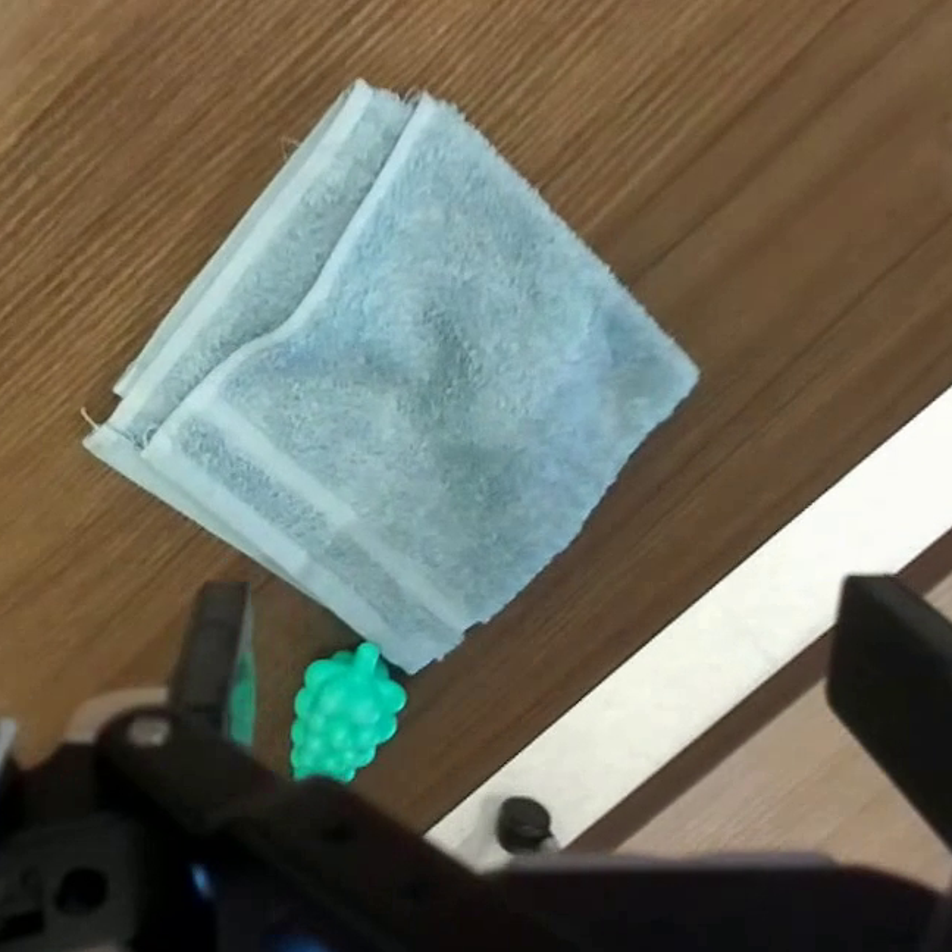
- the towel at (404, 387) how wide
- 18.5 centimeters.
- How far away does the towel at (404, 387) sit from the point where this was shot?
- 42.1 centimeters.
